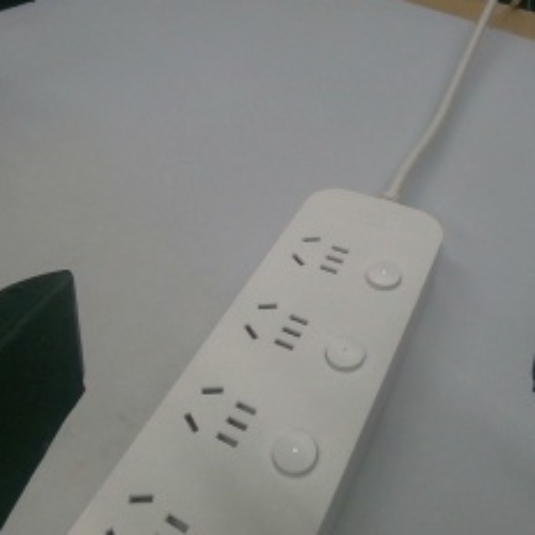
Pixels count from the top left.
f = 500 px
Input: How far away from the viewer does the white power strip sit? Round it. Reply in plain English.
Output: Looks like 17 cm.
